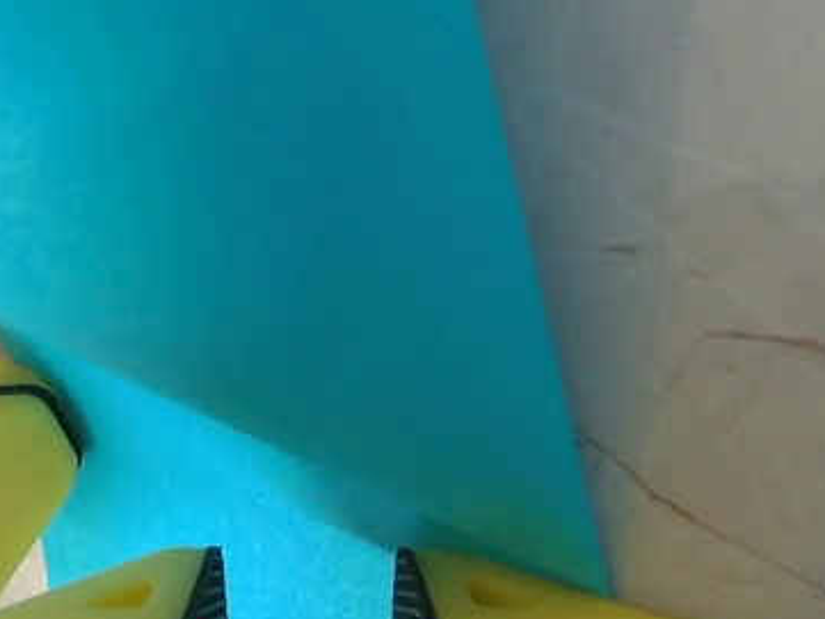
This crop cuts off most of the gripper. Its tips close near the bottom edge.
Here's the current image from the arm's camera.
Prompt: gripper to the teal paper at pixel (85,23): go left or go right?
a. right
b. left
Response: b.

